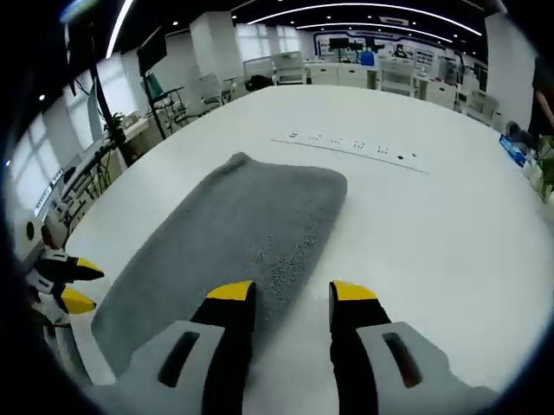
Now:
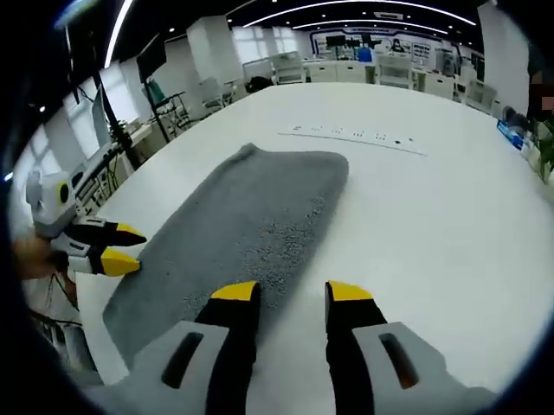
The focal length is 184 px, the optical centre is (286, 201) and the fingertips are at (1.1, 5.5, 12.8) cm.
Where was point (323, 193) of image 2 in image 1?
[320, 210]
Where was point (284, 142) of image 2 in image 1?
[279, 150]
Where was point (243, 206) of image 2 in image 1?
[235, 219]
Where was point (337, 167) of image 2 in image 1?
[334, 185]
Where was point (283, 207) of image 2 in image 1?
[278, 223]
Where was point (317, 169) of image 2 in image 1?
[313, 185]
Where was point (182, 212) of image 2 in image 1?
[172, 220]
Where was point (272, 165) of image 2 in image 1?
[264, 178]
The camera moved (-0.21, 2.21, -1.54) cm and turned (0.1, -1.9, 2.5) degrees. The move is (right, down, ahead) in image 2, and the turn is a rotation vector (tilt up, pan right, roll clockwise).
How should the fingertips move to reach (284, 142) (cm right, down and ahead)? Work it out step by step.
Same point in image 1: (279, 150)
Lens distortion: small
Without the rotation = (279, 150) rotated by (-0.1, 1.9, -2.5) degrees = (283, 151)
Parallax in y = 151 − 142 = 9 px, too small to triangulate
Depth by eye ≈ 32.8 cm
Right of the camera ≈ -0.5 cm
Down from the camera ≈ -11.0 cm
From the fingertips = (right, down, depth) − fingertips = (-0.5, -11.0, 32.8) − (1.1, 5.5, 12.8) = (-1.6, -16.5, 20.0) cm
Would closing now pinch that exact spot? no
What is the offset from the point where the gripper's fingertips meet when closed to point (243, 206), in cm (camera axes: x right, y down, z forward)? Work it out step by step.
Same point in image 1: (235, 219)
Lens distortion: too large to triangulate
Depth by eye ≈ 19.4 cm
Right of the camera = (x − centre x) × depth ÷ focal length = (243 − 286) × 19.4 ÷ 184 = -4.5 cm
Down from the camera = (y − centre y) × depth ÷ focal length = (206 − 201) × 19.4 ÷ 184 = 0.5 cm
From the fingertips = (right, down, depth) − fingertips = (-4.5, 0.5, 19.4) − (1.1, 5.5, 12.8) = (-5.6, -5.0, 6.6) cm
Would closing now pinch that exact spot? no
